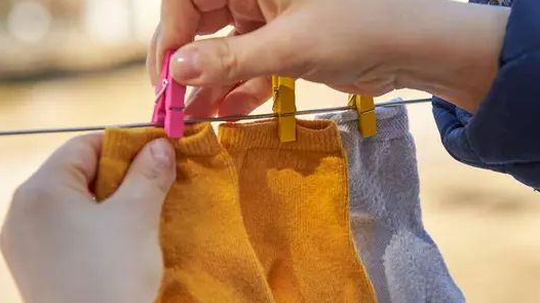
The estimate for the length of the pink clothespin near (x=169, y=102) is 1.5 in.
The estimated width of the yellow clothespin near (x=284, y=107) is 0.4 in.
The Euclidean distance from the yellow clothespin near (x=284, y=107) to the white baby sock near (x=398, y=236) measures 3.5 in.
